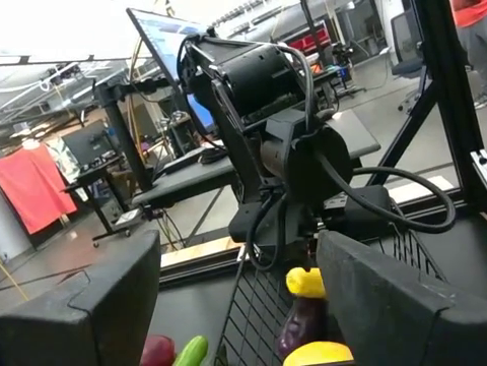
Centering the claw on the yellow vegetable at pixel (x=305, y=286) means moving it 12 centimetres to the right and 22 centimetres down.
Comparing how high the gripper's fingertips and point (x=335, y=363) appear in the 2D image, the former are higher.
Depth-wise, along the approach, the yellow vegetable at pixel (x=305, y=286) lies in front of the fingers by 27 centimetres.
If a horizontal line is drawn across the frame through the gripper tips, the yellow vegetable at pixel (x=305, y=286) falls below it.
